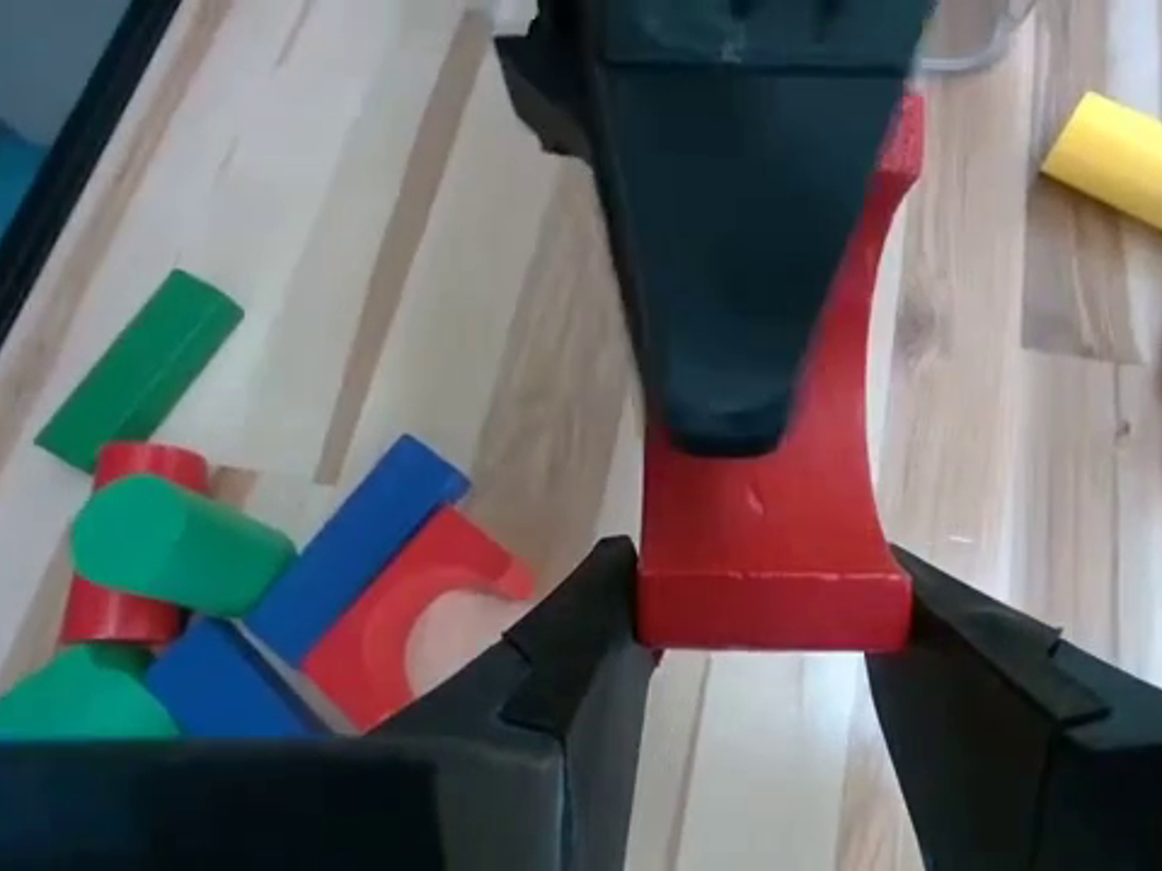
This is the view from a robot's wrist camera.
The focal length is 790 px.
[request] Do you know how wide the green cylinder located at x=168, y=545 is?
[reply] 2.8 centimetres
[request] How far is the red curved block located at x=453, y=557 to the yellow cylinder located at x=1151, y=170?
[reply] 25.9 centimetres
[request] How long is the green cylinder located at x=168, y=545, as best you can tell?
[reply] 5.2 centimetres
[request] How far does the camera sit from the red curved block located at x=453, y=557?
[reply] 22.4 centimetres
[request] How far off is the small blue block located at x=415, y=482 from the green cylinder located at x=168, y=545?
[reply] 6.9 centimetres
